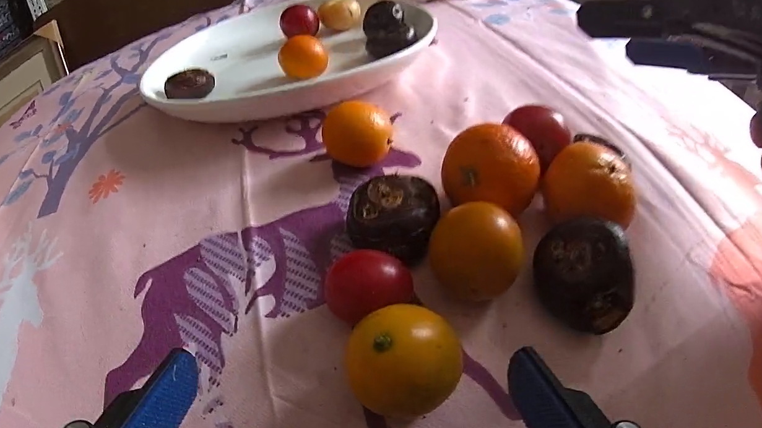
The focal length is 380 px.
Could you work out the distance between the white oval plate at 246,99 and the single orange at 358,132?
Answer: about 2.8in
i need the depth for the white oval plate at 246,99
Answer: about 8.0in
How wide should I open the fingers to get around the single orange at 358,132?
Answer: about 1.4in
